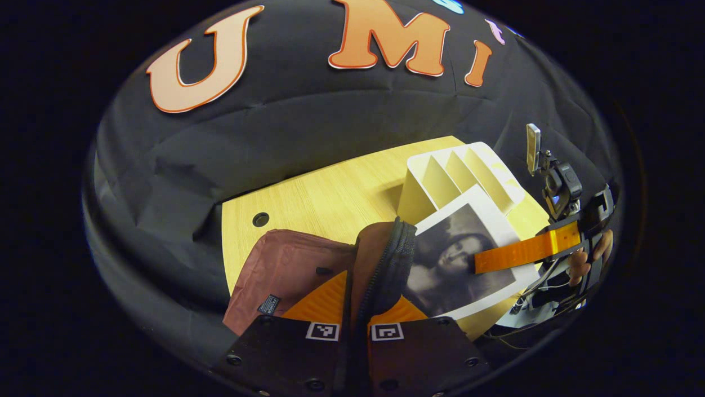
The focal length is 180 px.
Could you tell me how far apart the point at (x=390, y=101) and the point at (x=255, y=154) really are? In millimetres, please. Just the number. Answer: 432
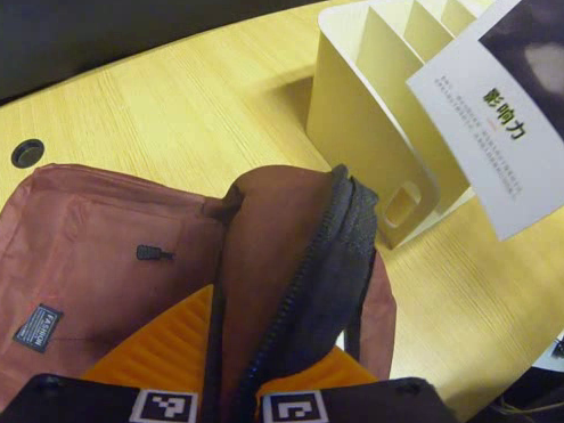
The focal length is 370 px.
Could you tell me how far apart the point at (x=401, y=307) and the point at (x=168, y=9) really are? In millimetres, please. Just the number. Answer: 574
